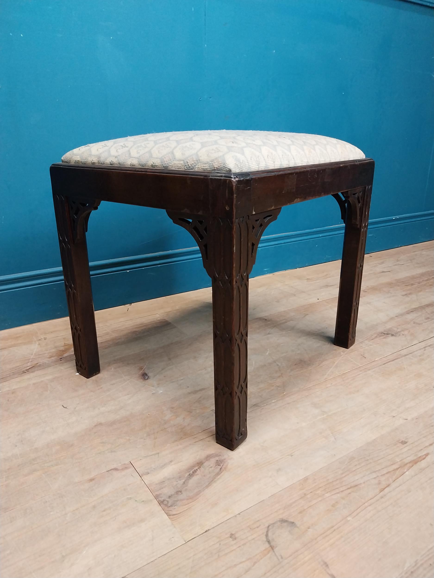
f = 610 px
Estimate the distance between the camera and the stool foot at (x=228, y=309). 1083mm
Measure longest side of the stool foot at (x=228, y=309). 415mm
